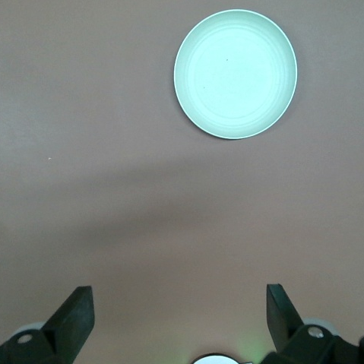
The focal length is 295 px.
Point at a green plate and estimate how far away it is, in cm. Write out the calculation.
Location: (235, 73)
Edge pixels: (190, 119), (280, 28)
Size in pixels = sqrt((280 - 190)^2 + (119 - 28)^2) = 128 px
Actual size: about 22.8 cm
Distance = focal length * actual size / size in pixels = 295 * 22.8 / 128 = 52.5 cm
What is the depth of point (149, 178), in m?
0.598
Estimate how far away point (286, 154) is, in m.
0.586
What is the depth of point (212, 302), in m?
0.661
